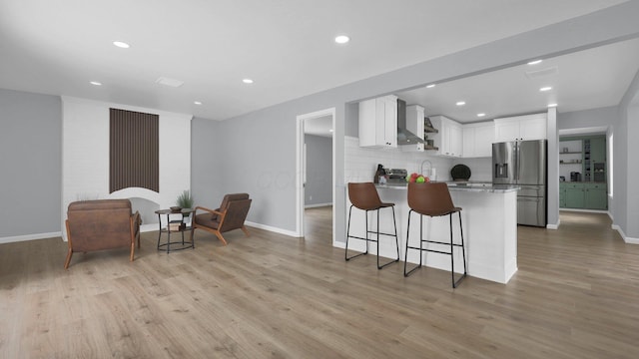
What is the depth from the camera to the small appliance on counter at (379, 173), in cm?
529.7
